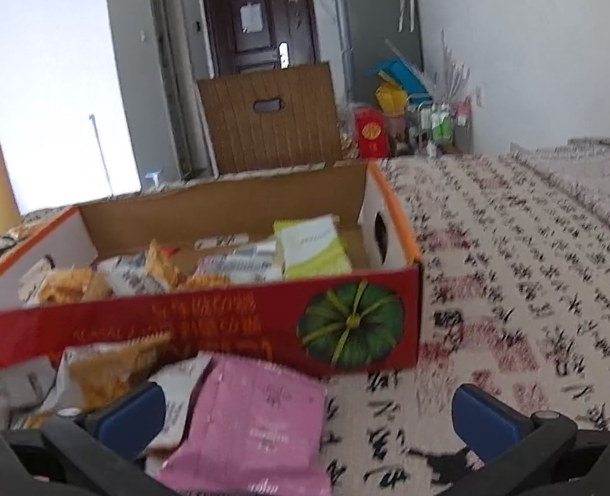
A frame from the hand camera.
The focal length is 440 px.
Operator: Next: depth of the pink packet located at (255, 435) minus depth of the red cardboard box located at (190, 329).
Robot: -2.2 in
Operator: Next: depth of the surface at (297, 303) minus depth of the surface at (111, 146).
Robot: -98.4 in
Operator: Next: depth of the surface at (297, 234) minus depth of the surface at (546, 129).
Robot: -32.8 in
